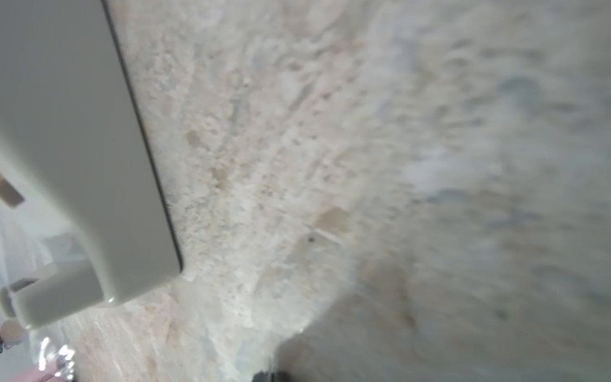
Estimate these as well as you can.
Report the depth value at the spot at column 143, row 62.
3.5 in
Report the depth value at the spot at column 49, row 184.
3.0 in
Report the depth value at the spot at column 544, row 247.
2.0 in
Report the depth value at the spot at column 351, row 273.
2.8 in
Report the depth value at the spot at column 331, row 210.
2.7 in
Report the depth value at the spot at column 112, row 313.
6.1 in
